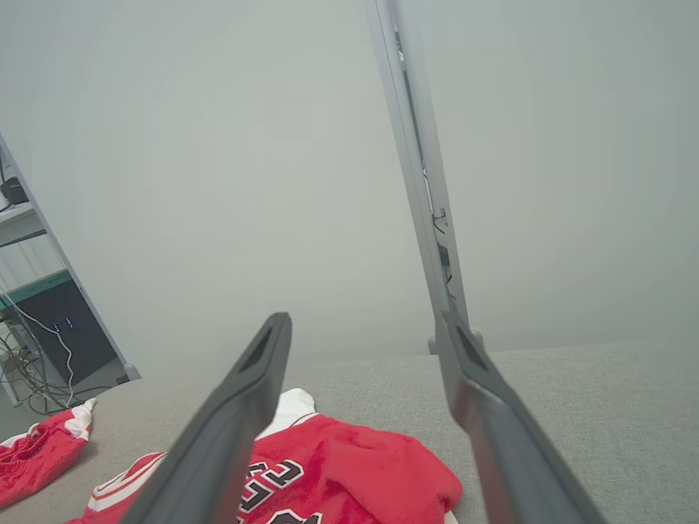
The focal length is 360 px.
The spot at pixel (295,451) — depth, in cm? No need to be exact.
approx. 31 centimeters
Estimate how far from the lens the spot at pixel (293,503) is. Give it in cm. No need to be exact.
approx. 27 centimeters
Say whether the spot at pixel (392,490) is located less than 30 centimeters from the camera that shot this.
yes
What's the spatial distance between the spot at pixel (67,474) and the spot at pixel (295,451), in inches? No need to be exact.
approx. 13 inches
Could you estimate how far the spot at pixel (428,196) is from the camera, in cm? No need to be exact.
approx. 67 centimeters
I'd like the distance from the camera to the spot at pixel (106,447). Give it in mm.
approx. 449 millimeters
